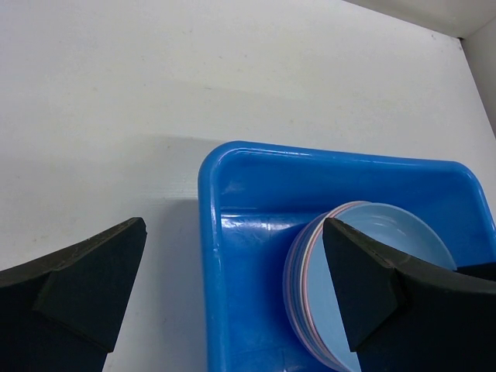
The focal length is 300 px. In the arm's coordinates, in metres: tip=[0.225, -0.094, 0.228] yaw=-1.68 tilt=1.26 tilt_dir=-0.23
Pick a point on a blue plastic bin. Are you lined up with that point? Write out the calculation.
Blue plastic bin: pixel (260, 191)
Spot straight below the gripper: (174, 268)
Offset right in the image ≈ 0.086 m
Offset up in the image ≈ 0.085 m
Image right, in the arm's axes = (cos(yaw), sin(yaw)) = (cos(-1.68), sin(-1.68)) = (-0.109, -0.994)
Image up, in the arm's axes = (-sin(yaw), cos(yaw)) = (0.994, -0.109)
Move = offset right × image right + offset up × image up = 0.086 × (-0.109, -0.994) + 0.085 × (0.994, -0.109) = (0.075, -0.095) m
Goal = tip + move = (0.225, -0.094) + (0.075, -0.095) = (0.300, -0.189) m
Length of the move = √(0.075² + (-0.095)²) = 0.121 m
Lined up (within 0.02 m)? 0.121 ≥ 0.02, so no
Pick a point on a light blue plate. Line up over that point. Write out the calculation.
Light blue plate: pixel (388, 224)
Spot straight below the gripper: (174, 268)
Offset right in the image ≈ 0.259 m
Offset up in the image ≈ 0.057 m
Image right, in the arm's axes = (cos(yaw), sin(yaw)) = (cos(-1.68), sin(-1.68)) = (-0.109, -0.994)
Image up, in the arm's axes = (-sin(yaw), cos(yaw)) = (0.994, -0.109)
Move = offset right × image right + offset up × image up = 0.259 × (-0.109, -0.994) + 0.057 × (0.994, -0.109) = (0.028, -0.264) m
Goal = tip + move = (0.225, -0.094) + (0.028, -0.264) = (0.253, -0.358) m
Length of the move = √(0.028² + (-0.264)²) = 0.265 m
Lined up already (within 0.02 m)? 0.265 ≥ 0.02, so no
